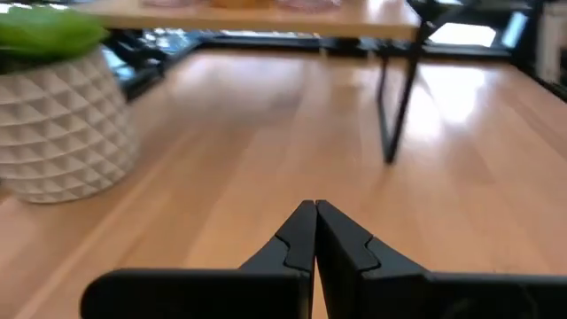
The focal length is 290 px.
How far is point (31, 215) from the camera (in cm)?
27.2
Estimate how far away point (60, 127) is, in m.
0.24
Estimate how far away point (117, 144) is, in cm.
29.5
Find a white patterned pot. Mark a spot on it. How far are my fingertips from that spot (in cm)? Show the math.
Where the fingertips would meet: pixel (312, 212), depth: about 11.0 cm
White patterned pot: pixel (69, 138), depth: about 25.3 cm
Ahead = object depth - fingertip depth = 25.3 - 11.0 = 14.3 cm
Right of the fingertips: about -20.4 cm
Down from the fingertips: about -4.0 cm
Straight-line distance = sqrt(ahead^2 + right^2 + down^2) = sqrt(14.3^2 + (-20.4)^2 + (-4.0)^2) = 25.2 cm
